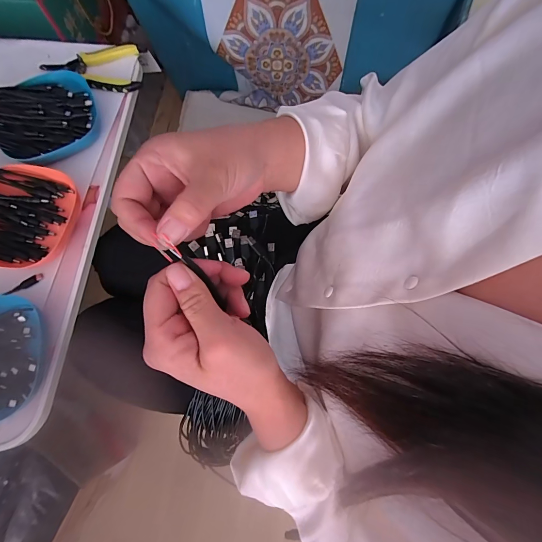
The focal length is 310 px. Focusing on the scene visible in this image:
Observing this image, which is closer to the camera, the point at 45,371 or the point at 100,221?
the point at 45,371

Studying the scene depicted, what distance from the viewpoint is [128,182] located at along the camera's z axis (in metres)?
0.200

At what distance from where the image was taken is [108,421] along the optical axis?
75.0 centimetres

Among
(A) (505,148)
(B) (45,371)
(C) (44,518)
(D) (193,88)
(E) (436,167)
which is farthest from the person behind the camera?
(D) (193,88)

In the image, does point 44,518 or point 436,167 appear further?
point 44,518

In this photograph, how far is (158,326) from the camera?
0.599 ft

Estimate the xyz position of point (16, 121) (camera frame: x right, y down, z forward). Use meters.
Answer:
(-0.351, -0.205, 0.421)

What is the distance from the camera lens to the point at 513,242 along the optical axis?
0.544ft

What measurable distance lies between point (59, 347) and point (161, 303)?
0.271m

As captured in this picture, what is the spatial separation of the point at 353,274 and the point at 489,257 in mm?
96

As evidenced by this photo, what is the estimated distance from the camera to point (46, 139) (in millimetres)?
420

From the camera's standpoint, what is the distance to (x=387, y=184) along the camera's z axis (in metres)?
0.250

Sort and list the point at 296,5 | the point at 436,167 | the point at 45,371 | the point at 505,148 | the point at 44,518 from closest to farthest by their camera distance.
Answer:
1. the point at 505,148
2. the point at 436,167
3. the point at 45,371
4. the point at 44,518
5. the point at 296,5

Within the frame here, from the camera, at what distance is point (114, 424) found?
75.6 centimetres

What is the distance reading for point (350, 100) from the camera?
12.37 inches

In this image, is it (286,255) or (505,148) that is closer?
(505,148)

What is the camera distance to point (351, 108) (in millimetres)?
308

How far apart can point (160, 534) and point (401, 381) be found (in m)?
0.812

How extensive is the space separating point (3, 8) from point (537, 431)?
40.88 inches

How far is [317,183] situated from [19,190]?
0.394 meters

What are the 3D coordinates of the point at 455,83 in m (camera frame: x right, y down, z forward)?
(0.125, -0.127, 0.208)

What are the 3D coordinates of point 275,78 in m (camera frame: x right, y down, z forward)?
(0.012, -0.492, 0.784)

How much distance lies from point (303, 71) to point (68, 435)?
0.993 m
